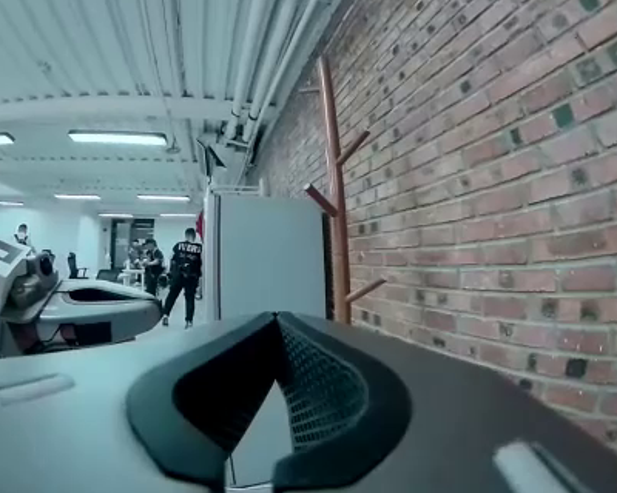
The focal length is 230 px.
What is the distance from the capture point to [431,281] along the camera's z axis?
0.643 m

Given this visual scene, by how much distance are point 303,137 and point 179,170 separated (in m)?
3.088

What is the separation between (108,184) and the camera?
350.2cm

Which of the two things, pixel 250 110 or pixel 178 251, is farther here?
pixel 178 251

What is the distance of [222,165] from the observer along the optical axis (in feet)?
7.501

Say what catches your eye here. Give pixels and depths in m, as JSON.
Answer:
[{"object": "coat rack", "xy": [335, 187], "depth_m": 0.466}]

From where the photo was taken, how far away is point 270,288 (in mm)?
1003

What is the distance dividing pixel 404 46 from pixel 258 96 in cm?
135.7

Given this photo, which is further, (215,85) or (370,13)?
(215,85)

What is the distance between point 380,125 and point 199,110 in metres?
2.164

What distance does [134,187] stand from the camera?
141.82 inches

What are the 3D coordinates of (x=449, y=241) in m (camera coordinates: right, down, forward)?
(0.373, -0.005, 0.577)

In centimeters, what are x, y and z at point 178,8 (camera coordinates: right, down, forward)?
(-90.1, -166.7, 96.1)

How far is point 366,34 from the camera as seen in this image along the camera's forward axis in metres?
0.731

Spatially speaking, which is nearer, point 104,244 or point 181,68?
point 181,68

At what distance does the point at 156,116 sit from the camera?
1.935 metres

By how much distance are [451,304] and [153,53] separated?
2.447 meters

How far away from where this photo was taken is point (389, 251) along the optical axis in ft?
2.622
